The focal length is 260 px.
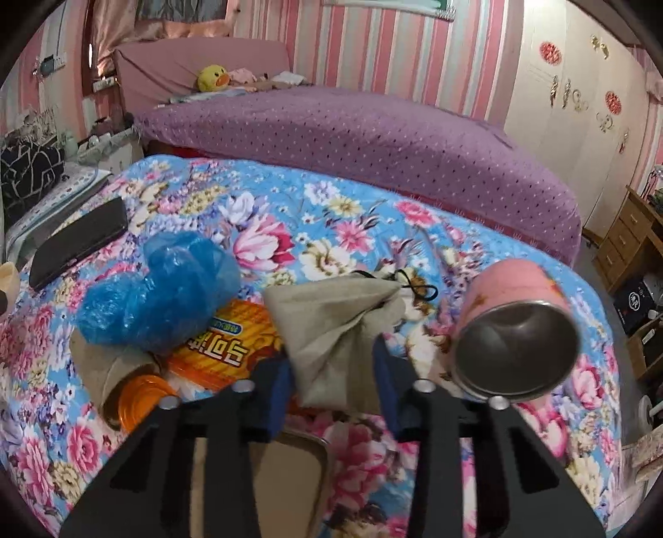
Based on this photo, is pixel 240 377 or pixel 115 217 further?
pixel 115 217

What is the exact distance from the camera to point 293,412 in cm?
11.5

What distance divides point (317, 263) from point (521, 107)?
7.230ft

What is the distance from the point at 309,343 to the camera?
11.1 centimetres

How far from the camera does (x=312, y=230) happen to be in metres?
0.21

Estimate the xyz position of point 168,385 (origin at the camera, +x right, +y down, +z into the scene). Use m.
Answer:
(-0.086, 0.060, 0.104)

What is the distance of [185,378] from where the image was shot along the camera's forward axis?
11.9 centimetres

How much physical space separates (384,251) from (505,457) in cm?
17.0

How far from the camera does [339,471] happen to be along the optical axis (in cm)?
9.5

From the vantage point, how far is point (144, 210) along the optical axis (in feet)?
0.74

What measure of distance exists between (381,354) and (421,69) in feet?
9.04

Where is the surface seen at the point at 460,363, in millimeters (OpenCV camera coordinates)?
(73, 51, 125)

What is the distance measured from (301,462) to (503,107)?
96.52 inches

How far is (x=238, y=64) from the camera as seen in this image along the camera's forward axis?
4.876ft

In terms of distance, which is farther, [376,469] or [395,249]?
[395,249]

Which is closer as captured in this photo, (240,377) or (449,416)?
(449,416)

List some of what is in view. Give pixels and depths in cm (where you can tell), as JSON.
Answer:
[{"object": "striped wall", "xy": [385, 54]}, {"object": "pink can", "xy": [516, 335], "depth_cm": 12.5}]

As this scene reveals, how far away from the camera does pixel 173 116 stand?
86.8 centimetres
